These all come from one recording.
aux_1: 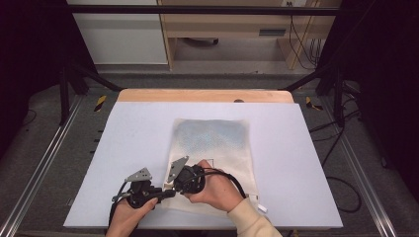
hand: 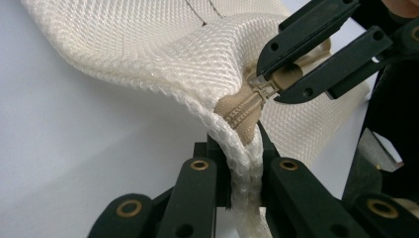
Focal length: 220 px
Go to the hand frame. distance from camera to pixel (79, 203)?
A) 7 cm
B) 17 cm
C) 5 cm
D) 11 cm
D
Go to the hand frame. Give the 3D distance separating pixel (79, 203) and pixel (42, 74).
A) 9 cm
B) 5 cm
A
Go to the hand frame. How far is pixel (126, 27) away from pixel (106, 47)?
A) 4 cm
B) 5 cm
A
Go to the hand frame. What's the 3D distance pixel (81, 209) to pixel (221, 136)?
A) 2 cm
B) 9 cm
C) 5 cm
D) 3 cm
B
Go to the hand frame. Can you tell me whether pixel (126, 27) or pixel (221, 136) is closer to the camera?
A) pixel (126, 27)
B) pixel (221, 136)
B
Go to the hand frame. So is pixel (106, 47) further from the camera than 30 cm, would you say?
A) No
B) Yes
A
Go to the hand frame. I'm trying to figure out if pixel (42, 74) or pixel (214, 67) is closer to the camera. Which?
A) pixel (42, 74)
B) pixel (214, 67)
B
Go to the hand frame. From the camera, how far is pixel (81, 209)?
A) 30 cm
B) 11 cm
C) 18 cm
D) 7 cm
B
